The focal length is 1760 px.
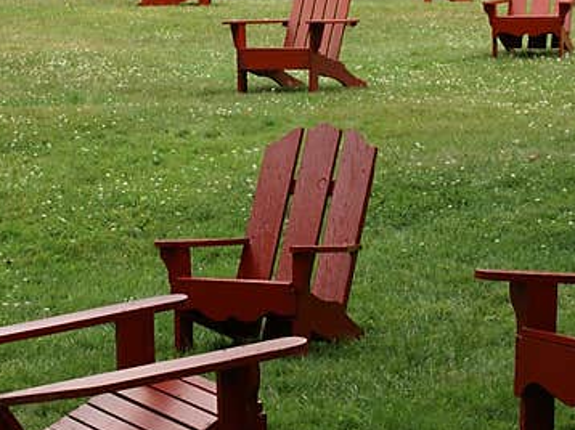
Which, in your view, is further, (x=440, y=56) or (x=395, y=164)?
(x=440, y=56)

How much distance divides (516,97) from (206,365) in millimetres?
10506

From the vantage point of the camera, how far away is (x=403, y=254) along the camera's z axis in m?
9.05

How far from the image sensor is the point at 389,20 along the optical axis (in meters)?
22.4

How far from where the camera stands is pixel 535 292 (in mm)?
5457

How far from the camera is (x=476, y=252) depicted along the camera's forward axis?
9021 millimetres

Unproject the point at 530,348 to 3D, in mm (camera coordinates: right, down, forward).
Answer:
(743, 409, 5334)

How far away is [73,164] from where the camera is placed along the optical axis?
38.5ft

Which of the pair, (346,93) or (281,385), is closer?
(281,385)

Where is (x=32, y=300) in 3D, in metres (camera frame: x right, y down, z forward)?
(-1.20, 0.41, 8.29)

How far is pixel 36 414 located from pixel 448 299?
2.41 metres

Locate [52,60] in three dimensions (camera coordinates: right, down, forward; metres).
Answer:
(-2.44, -1.61, 18.35)

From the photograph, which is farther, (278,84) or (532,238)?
(278,84)

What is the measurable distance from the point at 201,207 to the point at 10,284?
1.93 m

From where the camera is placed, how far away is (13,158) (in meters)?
12.1

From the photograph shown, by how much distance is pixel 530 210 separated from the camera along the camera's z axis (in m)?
9.84

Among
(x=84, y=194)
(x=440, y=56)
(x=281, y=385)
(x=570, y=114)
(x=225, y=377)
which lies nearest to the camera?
(x=225, y=377)

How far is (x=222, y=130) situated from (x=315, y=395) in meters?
6.64

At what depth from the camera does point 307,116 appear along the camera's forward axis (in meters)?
13.6

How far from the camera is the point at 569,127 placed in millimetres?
12709

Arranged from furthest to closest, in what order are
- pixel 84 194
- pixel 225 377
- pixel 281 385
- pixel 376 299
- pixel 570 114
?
pixel 570 114 → pixel 84 194 → pixel 376 299 → pixel 281 385 → pixel 225 377

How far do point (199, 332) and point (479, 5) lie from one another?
58.7 feet

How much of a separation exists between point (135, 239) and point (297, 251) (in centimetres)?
275
